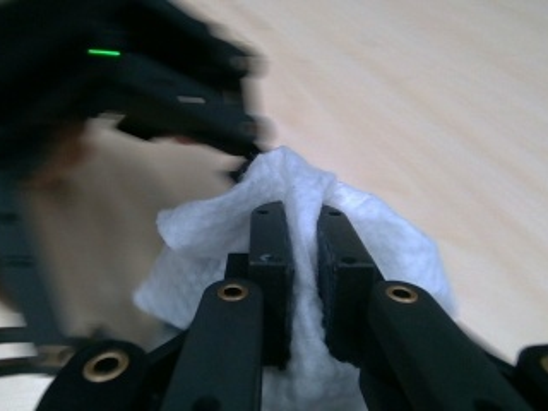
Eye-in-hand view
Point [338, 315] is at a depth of 7.3 centimetres.
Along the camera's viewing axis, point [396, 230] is 9.8 centimetres out.
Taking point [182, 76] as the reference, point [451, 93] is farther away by 13.5 centimetres.
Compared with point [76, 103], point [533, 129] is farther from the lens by 13.2 centimetres.
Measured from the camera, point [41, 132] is 8.8 centimetres away.
